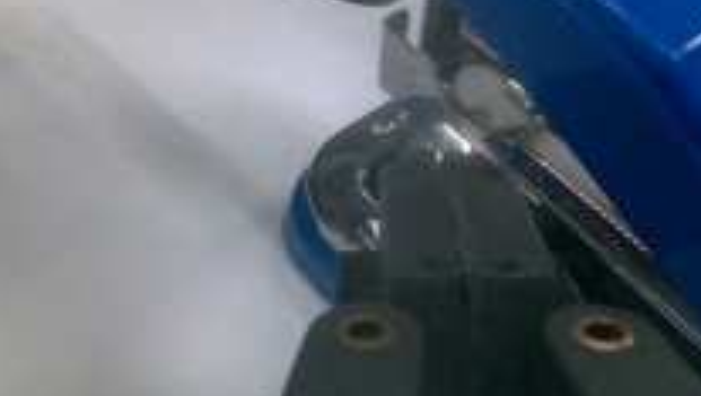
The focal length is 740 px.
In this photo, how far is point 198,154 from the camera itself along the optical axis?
0.149m

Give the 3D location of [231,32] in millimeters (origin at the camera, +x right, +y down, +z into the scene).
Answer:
(-27, -39, 171)

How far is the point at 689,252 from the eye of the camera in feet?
0.257

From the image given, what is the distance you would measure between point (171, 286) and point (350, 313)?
0.080 m

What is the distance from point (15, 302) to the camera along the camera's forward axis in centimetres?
12.9

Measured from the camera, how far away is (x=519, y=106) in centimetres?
10.8

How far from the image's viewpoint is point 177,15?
0.575 ft

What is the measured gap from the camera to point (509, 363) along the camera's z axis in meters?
0.062

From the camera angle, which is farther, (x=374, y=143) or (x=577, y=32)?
(x=374, y=143)

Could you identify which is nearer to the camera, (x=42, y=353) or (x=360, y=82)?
(x=42, y=353)

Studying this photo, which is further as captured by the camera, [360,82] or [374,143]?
[360,82]

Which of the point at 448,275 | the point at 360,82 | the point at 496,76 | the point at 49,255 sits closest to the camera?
the point at 448,275

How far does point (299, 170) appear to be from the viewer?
146 millimetres

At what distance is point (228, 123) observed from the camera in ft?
0.506

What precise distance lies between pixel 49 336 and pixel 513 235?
89 millimetres

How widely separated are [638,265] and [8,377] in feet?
0.321

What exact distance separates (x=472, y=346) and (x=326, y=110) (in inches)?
3.92

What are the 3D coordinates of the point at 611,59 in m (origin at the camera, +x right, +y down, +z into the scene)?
(0.026, -0.014, 0.072)

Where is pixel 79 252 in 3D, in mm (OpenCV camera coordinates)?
(-49, 10, 135)

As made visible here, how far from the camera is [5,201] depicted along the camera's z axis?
14.2 cm

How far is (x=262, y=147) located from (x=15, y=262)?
0.050 m

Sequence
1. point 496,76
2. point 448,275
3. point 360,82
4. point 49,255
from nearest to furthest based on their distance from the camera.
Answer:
point 448,275
point 496,76
point 49,255
point 360,82

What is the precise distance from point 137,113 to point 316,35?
4.4 cm
